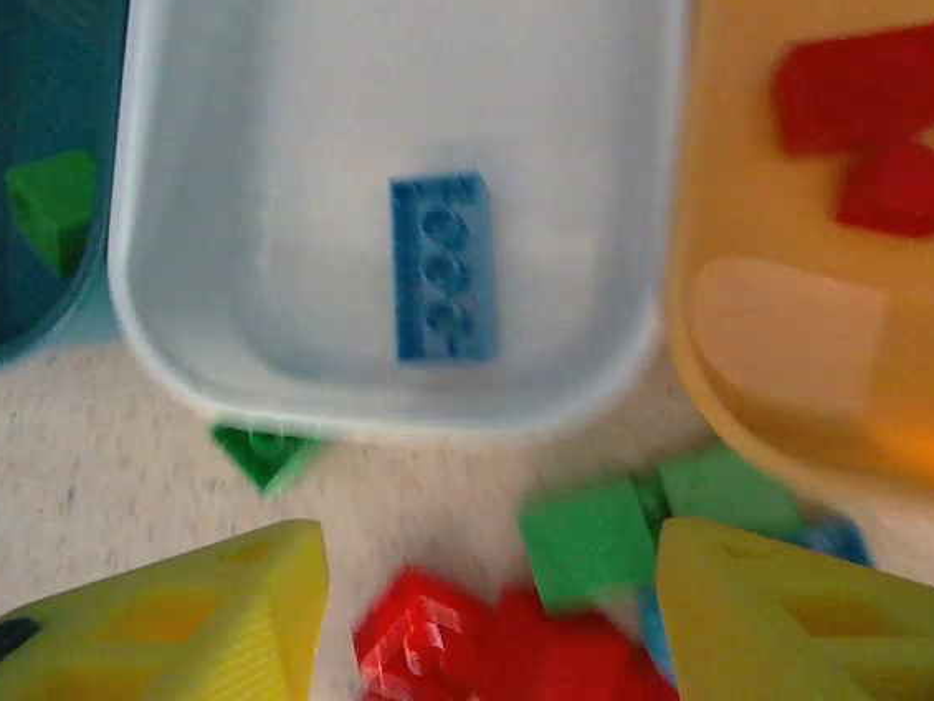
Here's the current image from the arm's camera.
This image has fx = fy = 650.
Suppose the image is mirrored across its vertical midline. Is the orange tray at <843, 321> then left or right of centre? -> Left.
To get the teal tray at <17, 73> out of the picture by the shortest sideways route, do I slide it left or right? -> Left.
